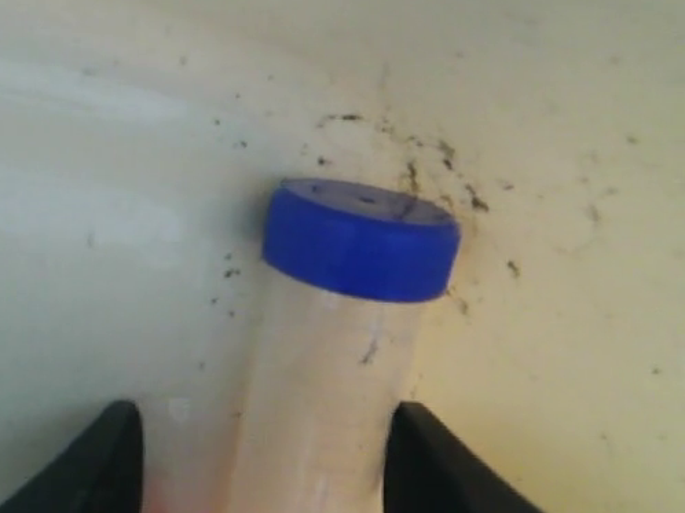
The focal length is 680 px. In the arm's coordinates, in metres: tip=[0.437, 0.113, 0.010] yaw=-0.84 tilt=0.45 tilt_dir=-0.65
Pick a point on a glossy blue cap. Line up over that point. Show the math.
Glossy blue cap: pixel (356, 239)
Where the gripper would land: (230, 413)
Error right in the picture ≈ 0.013 m
Error up in the picture ≈ 0.038 m
Picture right, in the arm's axes = (cos(yaw), sin(yaw)) = (cos(-0.84), sin(-0.84)) = (0.667, -0.745)
Picture up, in the arm's axes = (-sin(yaw), cos(yaw)) = (0.745, 0.667)
Move = error right × picture right + error up × picture up = 0.013 × (0.667, -0.745) + 0.038 × (0.745, 0.667) = (0.037, 0.016) m
Target = tip + move = (0.437, 0.113) + (0.037, 0.016) = (0.474, 0.129) m
Length of the move = √(0.037² + 0.016²) = 0.040 m
Lined up before moving (within 0.02 m)? 0.040 ≥ 0.02, so no
